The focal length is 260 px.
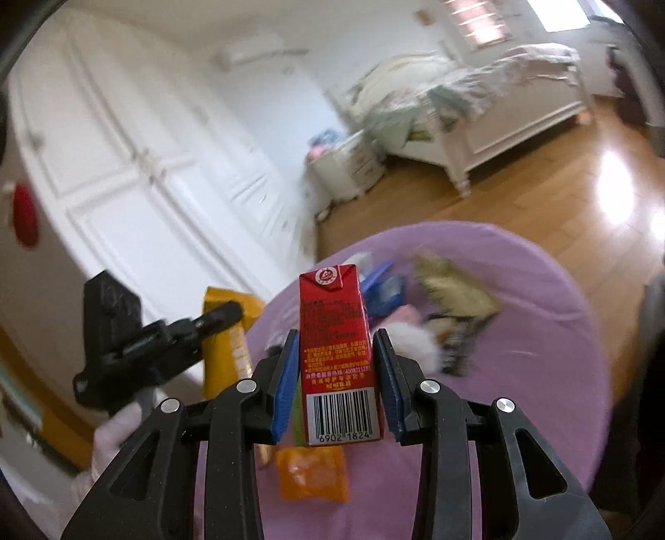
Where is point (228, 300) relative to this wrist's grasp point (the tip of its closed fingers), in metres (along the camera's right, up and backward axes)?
(-0.083, 0.018, -0.060)

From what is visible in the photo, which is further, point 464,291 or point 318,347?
point 464,291

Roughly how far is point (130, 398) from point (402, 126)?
2348 millimetres

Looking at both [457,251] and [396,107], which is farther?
[396,107]

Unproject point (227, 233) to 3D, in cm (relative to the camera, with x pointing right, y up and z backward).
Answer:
(-41.0, 17.1, -92.6)

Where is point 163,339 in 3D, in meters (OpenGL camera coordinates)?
(-0.103, -0.037, -0.128)

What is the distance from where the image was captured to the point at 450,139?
1.278 m

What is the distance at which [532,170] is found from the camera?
1218mm

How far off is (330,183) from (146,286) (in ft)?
8.190

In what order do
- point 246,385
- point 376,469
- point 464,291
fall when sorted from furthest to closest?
point 464,291 → point 376,469 → point 246,385

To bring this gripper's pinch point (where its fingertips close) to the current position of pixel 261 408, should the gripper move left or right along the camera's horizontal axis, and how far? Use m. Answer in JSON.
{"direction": "left", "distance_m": 0.025}

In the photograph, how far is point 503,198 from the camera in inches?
48.57

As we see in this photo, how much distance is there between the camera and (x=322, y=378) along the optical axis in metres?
0.103

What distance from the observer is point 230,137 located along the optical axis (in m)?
1.585

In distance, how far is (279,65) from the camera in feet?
7.618

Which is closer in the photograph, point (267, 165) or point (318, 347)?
point (318, 347)

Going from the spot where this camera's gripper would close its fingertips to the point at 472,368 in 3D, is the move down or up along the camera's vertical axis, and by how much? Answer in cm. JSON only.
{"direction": "down", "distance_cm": 5.2}

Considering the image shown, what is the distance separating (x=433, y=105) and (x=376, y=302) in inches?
57.29

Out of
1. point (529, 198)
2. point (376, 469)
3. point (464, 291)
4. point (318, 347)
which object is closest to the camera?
point (318, 347)

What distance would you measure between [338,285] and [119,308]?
0.559ft

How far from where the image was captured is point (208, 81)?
1.774 meters

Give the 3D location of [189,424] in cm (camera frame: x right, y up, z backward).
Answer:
(-4.6, -4.7, -6.2)

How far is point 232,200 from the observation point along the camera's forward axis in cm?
112.2

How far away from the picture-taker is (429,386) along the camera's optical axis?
7.8 centimetres

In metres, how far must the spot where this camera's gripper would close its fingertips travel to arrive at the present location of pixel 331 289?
0.031

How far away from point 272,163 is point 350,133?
127.0 centimetres

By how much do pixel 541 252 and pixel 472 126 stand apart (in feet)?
4.834
